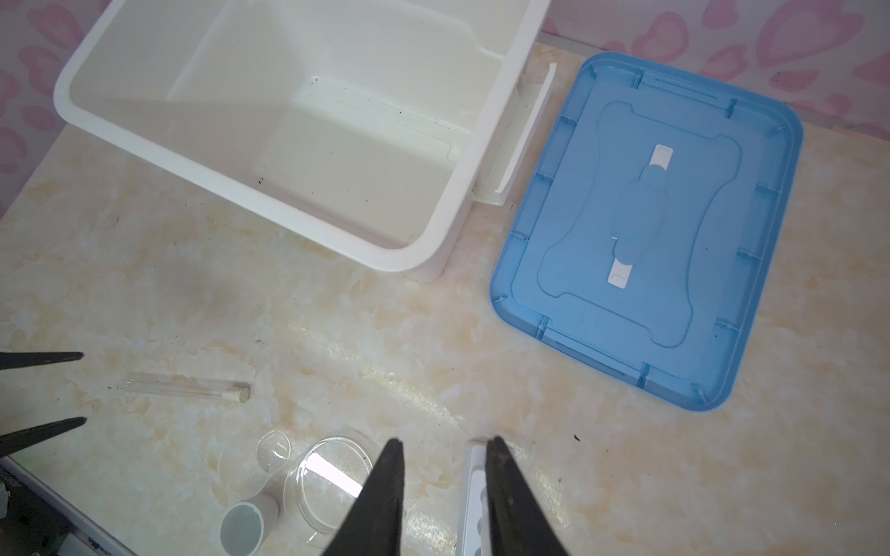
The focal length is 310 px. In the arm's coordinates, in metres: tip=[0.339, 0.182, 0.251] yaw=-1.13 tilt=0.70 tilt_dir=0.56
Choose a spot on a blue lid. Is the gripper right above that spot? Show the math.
Blue lid: at (713, 269)
Going straight down, the gripper lands at: (463, 385)
Error right in the picture: about 0.260 m
Error up in the picture: about 0.107 m
Picture right, in the arm's axes = (cos(yaw), sin(yaw)) = (cos(-1.13), sin(-1.13)) = (0.427, -0.904)
Picture up, in the arm's axes = (-sin(yaw), cos(yaw)) = (0.904, 0.427)
Move = error right * picture right + error up * picture up = 0.260 * (0.427, -0.904) + 0.107 * (0.904, 0.427) = (0.208, -0.189) m
Goal = tip + move = (0.339, 0.182) + (0.208, -0.189) = (0.547, -0.007) m
Distance to move = sqrt(0.208^2 + (-0.189)^2) = 0.281 m
Lined up (within 0.02 m)? 0.281 >= 0.02, so no
